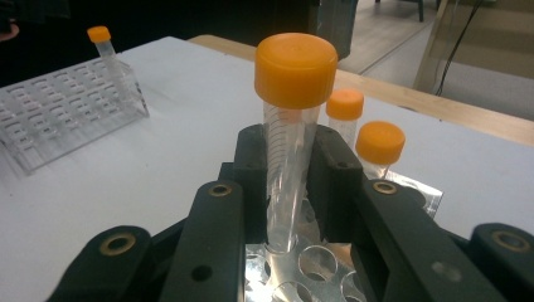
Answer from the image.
For my lab report, what is the width of the orange cap at x=380, y=140? Measure in inches. 0.8
What is the distance between the camera and the orange-capped tube at x=345, y=101? Measure in inches. 6.0
What's the camera's distance to the orange cap at x=380, y=140? Measure in inches. 4.9
